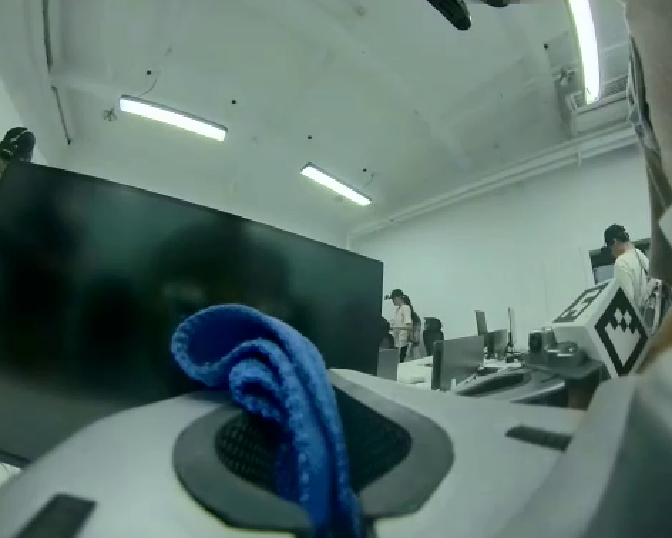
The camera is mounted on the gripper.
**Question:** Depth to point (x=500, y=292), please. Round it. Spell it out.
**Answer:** nine feet

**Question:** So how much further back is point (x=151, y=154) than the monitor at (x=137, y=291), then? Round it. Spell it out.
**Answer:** seven feet

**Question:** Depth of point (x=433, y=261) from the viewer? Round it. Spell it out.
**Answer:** eleven feet

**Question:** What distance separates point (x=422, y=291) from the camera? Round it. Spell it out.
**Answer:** eleven feet

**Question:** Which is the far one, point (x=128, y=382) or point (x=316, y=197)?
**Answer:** point (x=316, y=197)

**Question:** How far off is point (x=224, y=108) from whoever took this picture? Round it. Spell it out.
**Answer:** seven feet

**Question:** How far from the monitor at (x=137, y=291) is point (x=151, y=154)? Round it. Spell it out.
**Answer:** twelve feet

